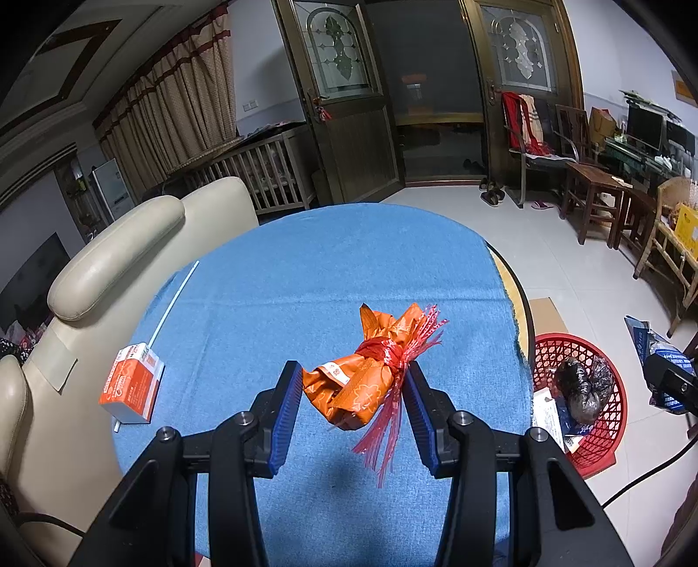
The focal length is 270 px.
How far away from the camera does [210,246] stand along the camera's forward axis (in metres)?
0.85

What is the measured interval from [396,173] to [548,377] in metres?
2.49

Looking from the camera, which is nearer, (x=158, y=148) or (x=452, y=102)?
(x=452, y=102)

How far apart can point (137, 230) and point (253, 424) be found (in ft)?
2.55

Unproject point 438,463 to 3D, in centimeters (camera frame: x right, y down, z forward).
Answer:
(2.5, 4.6, 6.2)

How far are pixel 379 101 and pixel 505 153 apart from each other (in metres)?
1.28

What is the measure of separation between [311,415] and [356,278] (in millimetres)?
276

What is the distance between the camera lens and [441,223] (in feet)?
1.99

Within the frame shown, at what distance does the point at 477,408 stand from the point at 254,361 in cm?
32.6

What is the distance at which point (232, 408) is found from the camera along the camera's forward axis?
13.30 inches

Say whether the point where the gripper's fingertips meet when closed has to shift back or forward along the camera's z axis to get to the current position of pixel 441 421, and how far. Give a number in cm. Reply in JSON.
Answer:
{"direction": "back", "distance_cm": 5.5}

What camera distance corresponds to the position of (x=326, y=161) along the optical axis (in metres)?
1.81

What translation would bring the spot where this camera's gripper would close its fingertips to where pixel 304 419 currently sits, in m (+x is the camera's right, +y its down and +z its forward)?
(-0.055, 0.115, 0.179)

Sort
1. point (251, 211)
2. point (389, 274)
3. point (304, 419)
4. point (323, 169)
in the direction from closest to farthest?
1. point (304, 419)
2. point (389, 274)
3. point (251, 211)
4. point (323, 169)

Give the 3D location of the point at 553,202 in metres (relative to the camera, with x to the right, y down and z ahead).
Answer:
(1.872, -0.896, 1.808)

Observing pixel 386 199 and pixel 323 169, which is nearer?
pixel 323 169

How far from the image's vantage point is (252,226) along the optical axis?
3.558ft

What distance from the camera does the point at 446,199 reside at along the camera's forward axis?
2151mm

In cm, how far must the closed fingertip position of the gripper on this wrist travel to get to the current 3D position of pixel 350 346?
25.6

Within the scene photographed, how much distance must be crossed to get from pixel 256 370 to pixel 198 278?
42.3cm

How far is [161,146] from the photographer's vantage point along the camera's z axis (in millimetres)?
2471

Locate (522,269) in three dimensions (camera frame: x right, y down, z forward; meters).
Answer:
(0.992, -0.173, 1.299)

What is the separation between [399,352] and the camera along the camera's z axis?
0.12 meters

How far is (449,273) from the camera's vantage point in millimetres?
460

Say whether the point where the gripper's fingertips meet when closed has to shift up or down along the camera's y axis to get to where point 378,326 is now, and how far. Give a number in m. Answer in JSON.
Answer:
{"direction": "up", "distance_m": 0.021}

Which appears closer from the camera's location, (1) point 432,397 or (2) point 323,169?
(1) point 432,397

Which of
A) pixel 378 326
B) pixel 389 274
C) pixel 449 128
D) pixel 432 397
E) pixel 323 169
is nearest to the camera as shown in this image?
pixel 432 397
